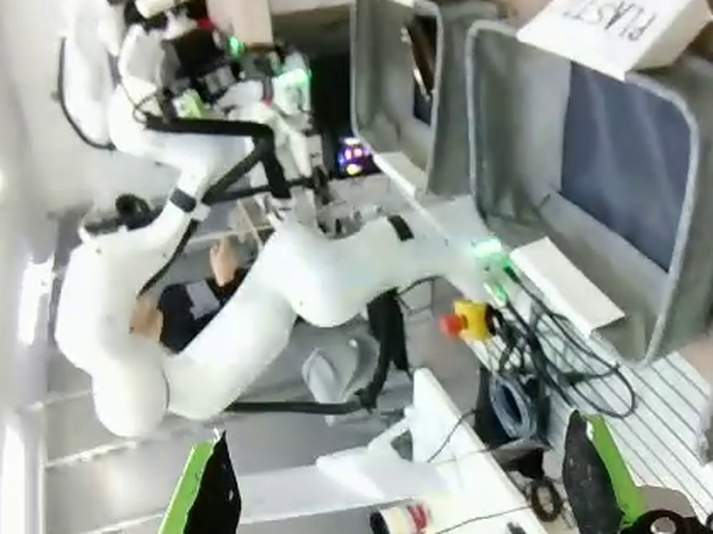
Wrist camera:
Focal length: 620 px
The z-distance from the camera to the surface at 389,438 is 130.6 centimetres.
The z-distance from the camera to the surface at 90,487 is 325.0 centimetres.
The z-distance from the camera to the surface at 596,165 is 54.9 centimetres.
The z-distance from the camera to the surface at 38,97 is 504.0 centimetres.
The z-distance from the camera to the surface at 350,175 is 283.5 centimetres.
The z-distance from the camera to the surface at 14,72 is 481.1 centimetres.
